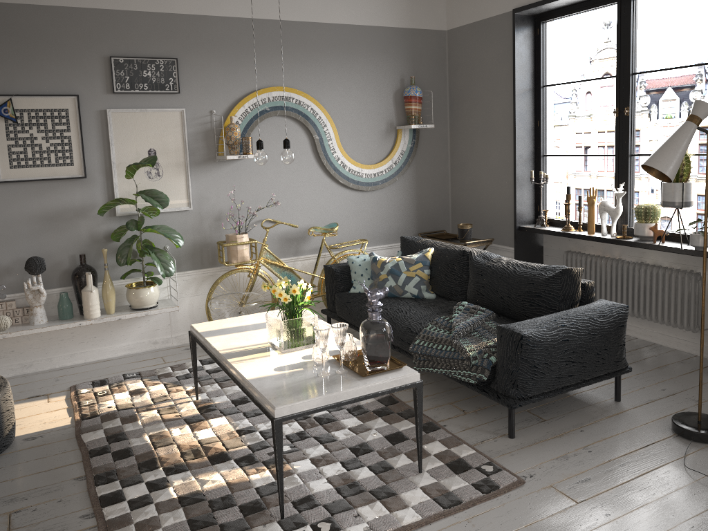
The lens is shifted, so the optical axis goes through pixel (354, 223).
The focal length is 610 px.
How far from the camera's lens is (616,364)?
3439 millimetres

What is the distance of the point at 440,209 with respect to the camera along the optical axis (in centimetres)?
612

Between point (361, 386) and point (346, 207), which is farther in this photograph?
point (346, 207)

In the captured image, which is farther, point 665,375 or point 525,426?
point 665,375

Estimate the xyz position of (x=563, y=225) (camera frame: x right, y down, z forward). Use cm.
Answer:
(177, 2, 515)

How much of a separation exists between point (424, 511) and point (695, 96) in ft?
129

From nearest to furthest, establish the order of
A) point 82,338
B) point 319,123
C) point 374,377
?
point 374,377
point 82,338
point 319,123

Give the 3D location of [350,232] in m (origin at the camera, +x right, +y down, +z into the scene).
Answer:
(-0.04, 0.08, 5.66)

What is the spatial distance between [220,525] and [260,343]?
0.99 meters

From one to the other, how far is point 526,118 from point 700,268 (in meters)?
1.84

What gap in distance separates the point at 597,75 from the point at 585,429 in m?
42.4

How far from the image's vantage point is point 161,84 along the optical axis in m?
4.72

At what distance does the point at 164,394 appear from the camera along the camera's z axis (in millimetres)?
3920

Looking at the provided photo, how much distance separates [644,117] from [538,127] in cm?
3763

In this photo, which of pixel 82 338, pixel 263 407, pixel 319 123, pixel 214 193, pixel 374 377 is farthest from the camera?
pixel 319 123

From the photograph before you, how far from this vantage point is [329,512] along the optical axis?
258cm

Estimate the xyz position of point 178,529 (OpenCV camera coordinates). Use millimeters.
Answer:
(-716, 1251, 2499)

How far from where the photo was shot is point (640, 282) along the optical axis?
178 inches

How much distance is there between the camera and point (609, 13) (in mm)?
40022

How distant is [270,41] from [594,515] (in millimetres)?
4136

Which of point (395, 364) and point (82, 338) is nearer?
point (395, 364)

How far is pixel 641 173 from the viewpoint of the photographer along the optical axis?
39050 mm

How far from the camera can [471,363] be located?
3.28 m
